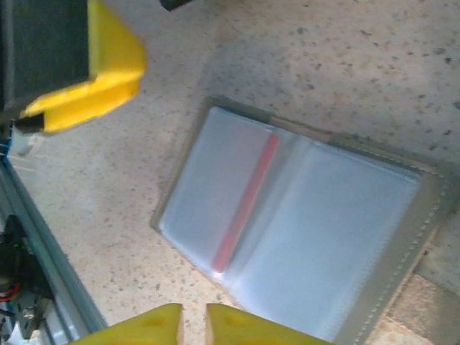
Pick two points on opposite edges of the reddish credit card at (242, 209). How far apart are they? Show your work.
Actual span ≈ 8.4 cm
Endpoints: (216, 271), (275, 135)
Span in pixels = sqrt((275 - 216)^2 + (271 - 135)^2) = 148 px
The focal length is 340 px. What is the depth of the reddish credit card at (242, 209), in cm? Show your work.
Distance from the camera = focal length * actual span / span in pixels = 340 * 8.4 / 148 = 19.3 cm
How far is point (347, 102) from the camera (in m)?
0.168
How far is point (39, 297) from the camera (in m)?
0.374
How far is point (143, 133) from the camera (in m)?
0.298
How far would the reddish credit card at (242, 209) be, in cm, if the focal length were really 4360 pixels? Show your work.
Distance from the camera = focal length * actual span / span in pixels = 4360 * 8.4 / 148 = 247.5 cm
